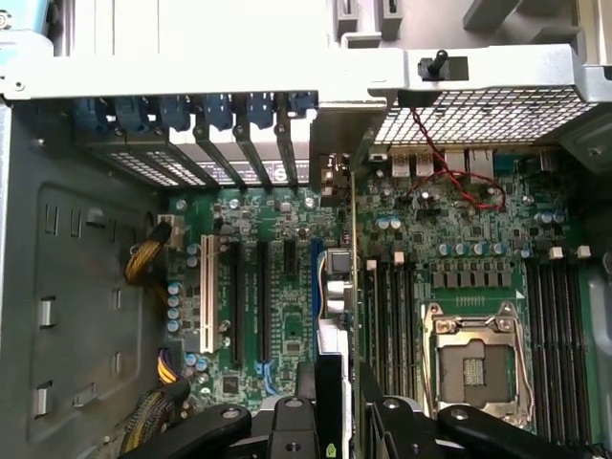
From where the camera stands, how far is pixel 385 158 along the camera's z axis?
0.885 ft

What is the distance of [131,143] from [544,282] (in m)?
0.295

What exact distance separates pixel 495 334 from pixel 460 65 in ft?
0.677

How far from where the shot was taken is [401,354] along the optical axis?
11.04 inches

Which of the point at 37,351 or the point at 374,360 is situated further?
the point at 374,360

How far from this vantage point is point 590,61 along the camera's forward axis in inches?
12.57

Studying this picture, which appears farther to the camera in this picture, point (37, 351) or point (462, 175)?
point (462, 175)

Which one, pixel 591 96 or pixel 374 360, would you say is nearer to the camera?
pixel 591 96

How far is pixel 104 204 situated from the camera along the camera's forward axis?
21.9cm

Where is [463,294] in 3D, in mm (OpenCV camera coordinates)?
(120, 46, 285)

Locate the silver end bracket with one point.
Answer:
(362, 147)

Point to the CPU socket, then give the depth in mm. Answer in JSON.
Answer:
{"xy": [478, 363], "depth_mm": 279}

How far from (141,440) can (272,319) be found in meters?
0.116

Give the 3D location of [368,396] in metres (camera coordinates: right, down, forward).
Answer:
(0.018, 0.046, 0.105)

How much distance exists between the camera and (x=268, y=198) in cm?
29.5

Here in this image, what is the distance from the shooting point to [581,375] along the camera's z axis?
0.900ft

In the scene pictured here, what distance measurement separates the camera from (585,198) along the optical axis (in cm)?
28.3

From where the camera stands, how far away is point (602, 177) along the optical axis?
0.859 feet

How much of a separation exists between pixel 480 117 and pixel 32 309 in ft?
0.801

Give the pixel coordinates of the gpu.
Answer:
(337,275)
